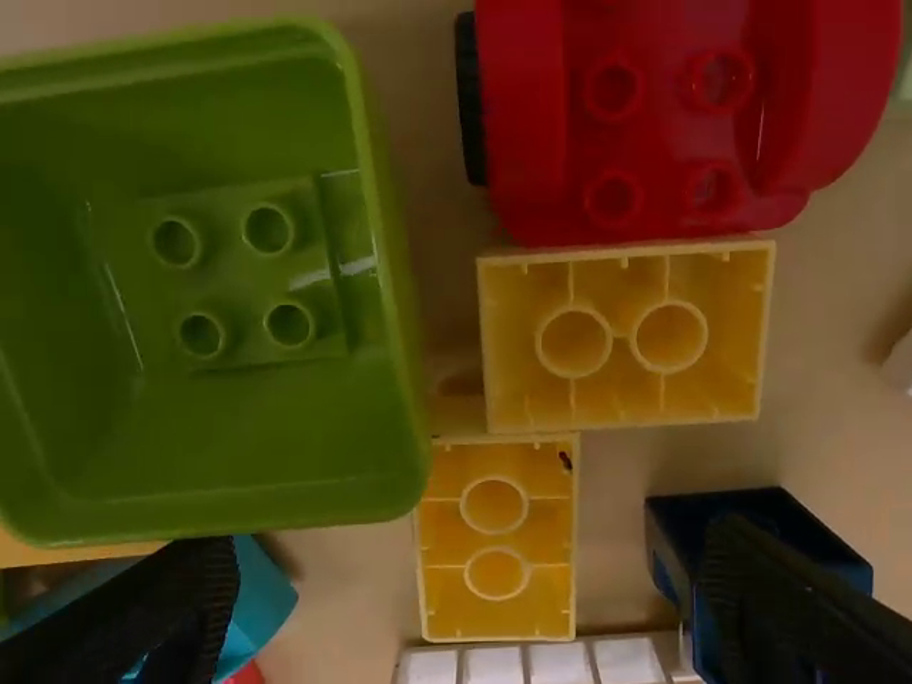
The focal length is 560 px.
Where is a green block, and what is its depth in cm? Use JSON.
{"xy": [86, 358], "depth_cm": 9.8}
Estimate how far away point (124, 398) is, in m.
0.105
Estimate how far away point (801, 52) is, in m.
0.075
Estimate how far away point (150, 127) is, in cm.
8.5
